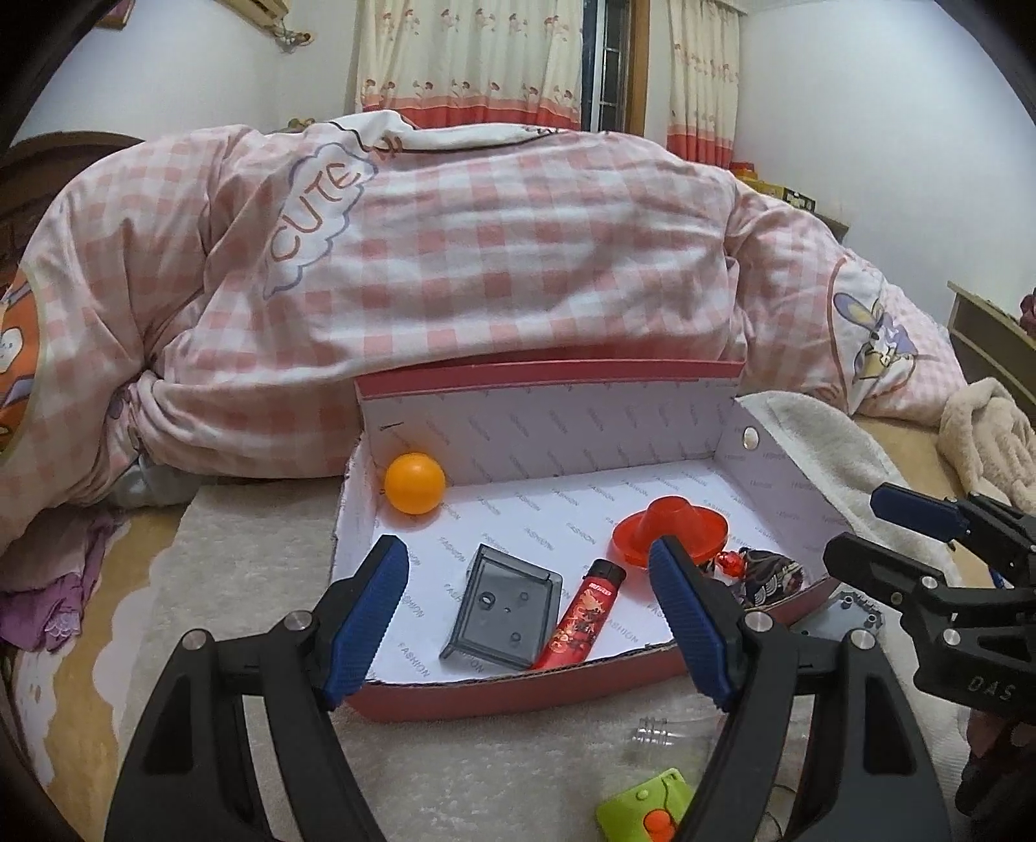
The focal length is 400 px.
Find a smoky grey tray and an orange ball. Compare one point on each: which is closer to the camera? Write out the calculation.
Smoky grey tray: pixel (502, 606), depth ≈ 18.7 cm
Orange ball: pixel (415, 483), depth ≈ 23.3 cm
Depths: 18.7 < 23.3
Closer: smoky grey tray
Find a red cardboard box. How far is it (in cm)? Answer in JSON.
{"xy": [518, 697], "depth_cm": 13.5}
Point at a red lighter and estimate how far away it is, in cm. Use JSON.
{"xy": [586, 616], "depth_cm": 17.9}
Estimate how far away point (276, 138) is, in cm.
24.3
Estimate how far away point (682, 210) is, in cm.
26.6
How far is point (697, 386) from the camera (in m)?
0.267
